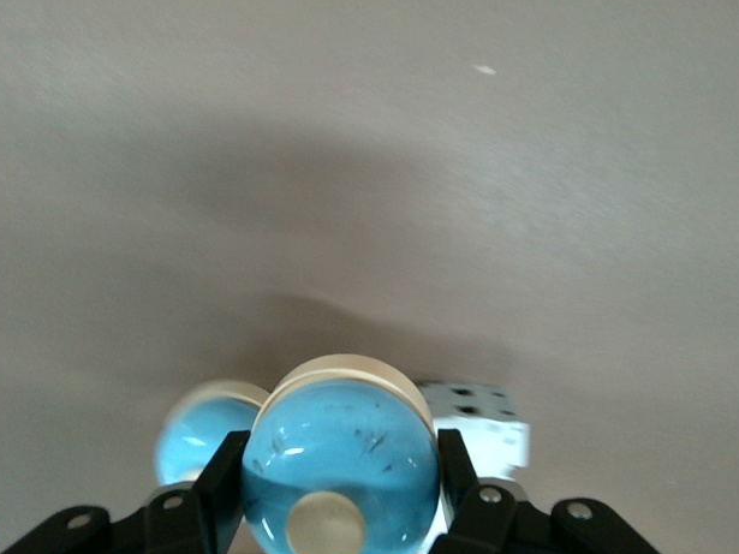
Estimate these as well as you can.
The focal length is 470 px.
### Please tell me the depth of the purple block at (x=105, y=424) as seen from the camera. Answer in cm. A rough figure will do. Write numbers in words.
No purple block visible

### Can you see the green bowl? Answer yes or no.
No

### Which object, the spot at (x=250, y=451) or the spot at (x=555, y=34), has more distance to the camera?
The spot at (x=555, y=34)

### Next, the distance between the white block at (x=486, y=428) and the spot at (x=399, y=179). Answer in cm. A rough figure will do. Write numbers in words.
Eleven centimetres

